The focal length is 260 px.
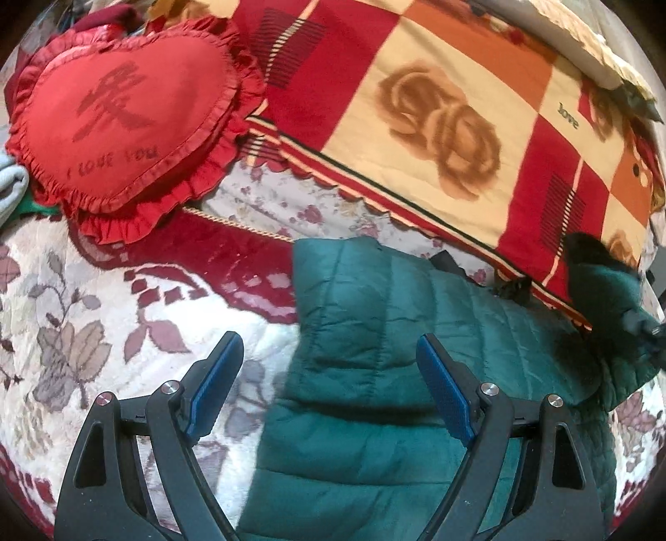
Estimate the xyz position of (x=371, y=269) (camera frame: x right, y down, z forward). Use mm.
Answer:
(37, -4, 232)

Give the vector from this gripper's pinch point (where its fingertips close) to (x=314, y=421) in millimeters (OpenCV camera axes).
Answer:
(-10, 59, 13)

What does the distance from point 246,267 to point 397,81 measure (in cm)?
31.9

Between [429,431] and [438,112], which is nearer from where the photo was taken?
[429,431]

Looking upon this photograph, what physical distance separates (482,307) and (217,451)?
0.858ft

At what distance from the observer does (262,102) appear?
1.003ft

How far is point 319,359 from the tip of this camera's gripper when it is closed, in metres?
0.05

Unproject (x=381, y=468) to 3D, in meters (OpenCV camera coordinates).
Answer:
(0.032, 0.121, 0.123)

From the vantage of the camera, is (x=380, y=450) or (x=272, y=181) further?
(x=272, y=181)

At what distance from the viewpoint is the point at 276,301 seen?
0.26m

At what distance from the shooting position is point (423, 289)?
0.22 meters

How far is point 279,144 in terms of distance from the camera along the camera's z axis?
0.31 metres

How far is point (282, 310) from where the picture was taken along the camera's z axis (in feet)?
0.82

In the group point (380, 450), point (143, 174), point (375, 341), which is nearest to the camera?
point (380, 450)

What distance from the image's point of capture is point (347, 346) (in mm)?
176

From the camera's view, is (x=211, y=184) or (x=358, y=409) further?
(x=211, y=184)

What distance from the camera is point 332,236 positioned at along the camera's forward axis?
0.33 metres

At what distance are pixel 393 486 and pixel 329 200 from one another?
30.6cm

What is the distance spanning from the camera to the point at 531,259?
0.31 meters

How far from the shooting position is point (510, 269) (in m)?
0.31

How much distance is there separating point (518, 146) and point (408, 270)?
0.28 metres

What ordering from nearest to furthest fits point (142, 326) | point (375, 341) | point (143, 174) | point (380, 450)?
point (380, 450), point (375, 341), point (142, 326), point (143, 174)

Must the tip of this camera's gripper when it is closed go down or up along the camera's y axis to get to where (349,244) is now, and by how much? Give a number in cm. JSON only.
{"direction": "up", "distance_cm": 6.4}

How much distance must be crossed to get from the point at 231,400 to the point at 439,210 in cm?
31.0

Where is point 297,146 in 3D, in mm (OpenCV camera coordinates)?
(-40, -159, 294)

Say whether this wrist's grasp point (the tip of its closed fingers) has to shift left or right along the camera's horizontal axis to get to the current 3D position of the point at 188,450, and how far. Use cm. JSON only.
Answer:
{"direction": "left", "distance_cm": 3.8}

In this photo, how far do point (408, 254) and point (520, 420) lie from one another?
273 mm
